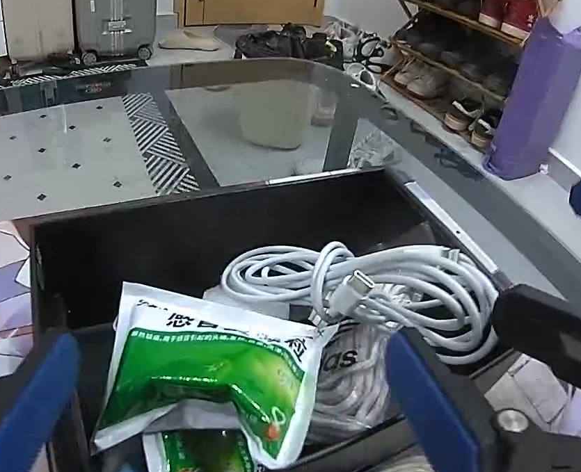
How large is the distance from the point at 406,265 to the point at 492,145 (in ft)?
4.300

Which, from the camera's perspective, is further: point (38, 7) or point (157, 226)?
point (38, 7)

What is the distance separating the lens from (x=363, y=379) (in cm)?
13.8

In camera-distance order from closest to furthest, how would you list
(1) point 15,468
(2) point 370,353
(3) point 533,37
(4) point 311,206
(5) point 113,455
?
(1) point 15,468
(5) point 113,455
(2) point 370,353
(4) point 311,206
(3) point 533,37

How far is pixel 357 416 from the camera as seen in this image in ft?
0.423

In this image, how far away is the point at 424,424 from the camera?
8.3cm

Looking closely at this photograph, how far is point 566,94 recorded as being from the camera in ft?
3.576

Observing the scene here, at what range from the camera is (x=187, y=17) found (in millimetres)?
1864

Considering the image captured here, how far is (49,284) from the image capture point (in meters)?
0.134

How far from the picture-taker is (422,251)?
0.410 ft

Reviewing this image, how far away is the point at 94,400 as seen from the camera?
0.496 feet

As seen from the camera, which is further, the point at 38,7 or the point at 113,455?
the point at 38,7

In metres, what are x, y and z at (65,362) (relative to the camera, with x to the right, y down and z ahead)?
(-0.052, 0.031, 0.087)

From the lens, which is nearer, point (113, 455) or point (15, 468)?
point (15, 468)

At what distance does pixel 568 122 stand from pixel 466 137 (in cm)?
38.7

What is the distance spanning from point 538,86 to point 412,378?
126.2 cm

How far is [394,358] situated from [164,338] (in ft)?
0.216

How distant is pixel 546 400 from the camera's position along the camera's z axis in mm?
190

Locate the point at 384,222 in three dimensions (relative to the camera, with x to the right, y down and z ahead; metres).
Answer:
(0.044, -0.006, 0.196)

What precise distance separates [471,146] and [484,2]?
19.32 inches

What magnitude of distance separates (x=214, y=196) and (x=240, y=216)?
0.66 inches

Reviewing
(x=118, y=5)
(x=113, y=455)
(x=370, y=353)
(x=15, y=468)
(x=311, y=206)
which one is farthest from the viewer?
(x=118, y=5)

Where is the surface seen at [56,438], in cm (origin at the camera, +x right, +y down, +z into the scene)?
(-5.7, 5.3, 8.8)
